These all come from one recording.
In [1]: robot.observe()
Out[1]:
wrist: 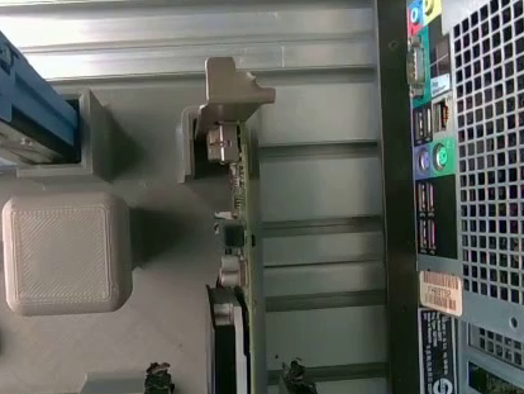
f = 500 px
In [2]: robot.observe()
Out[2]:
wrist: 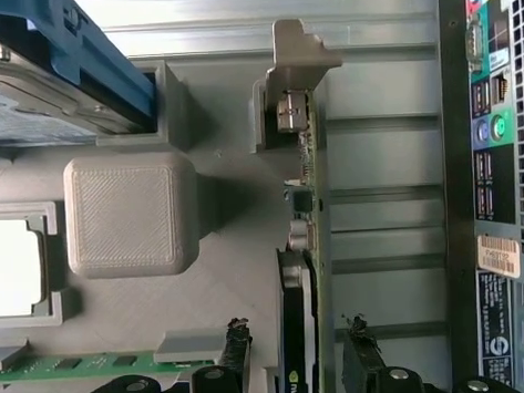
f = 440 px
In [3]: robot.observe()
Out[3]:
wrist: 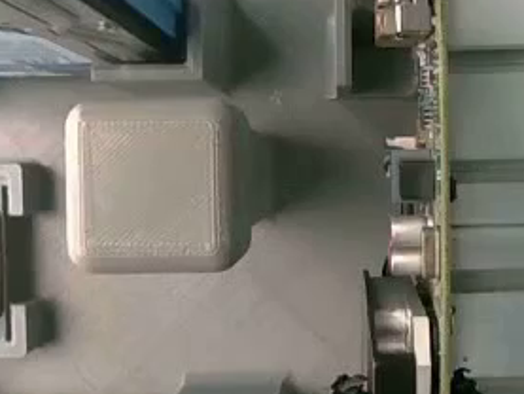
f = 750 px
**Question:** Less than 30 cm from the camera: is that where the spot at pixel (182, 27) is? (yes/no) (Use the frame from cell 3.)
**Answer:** yes

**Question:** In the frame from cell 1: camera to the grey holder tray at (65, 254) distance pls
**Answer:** 11.1 cm

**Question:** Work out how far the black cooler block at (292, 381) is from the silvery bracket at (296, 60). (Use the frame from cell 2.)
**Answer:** 11.7 cm

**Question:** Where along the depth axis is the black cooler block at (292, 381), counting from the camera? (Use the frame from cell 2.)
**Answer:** 16.5 cm

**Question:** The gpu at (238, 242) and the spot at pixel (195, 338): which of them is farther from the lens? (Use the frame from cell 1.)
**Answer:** the spot at pixel (195, 338)

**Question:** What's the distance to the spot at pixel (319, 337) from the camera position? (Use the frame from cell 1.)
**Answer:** 26.6 cm

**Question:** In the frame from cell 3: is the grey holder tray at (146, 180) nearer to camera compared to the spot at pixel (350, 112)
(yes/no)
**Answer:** yes

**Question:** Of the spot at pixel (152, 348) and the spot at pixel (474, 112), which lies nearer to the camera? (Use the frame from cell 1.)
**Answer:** the spot at pixel (474, 112)

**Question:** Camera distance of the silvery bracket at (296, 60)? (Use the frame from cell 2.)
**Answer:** 12.0 cm

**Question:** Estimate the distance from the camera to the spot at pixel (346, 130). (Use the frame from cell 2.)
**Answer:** 24.5 cm

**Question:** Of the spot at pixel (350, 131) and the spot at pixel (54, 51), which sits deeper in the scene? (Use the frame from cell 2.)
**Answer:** the spot at pixel (350, 131)

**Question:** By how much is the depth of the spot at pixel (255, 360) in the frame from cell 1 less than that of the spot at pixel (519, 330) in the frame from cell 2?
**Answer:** 3.8 cm

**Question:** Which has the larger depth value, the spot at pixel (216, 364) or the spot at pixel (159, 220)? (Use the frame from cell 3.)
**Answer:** the spot at pixel (216, 364)

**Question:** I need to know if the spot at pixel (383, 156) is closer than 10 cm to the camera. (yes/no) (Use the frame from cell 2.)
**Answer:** no

